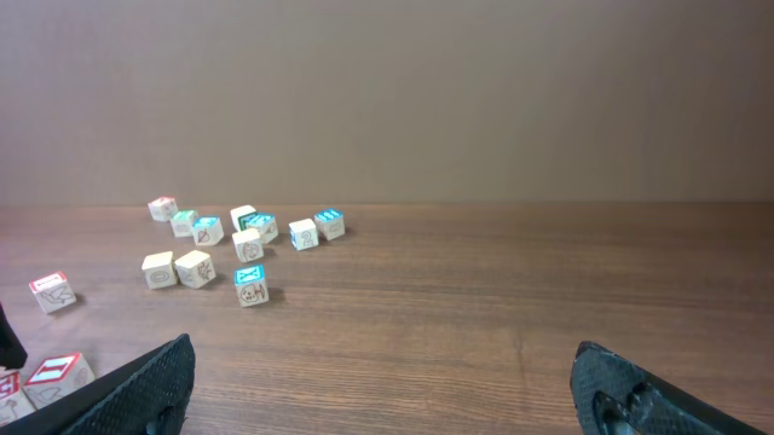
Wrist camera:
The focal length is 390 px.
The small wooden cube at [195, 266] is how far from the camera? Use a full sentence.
Relative to the camera, the small wooden cube at [195, 266] sits at a depth of 447 mm.
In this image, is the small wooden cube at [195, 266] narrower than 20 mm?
No
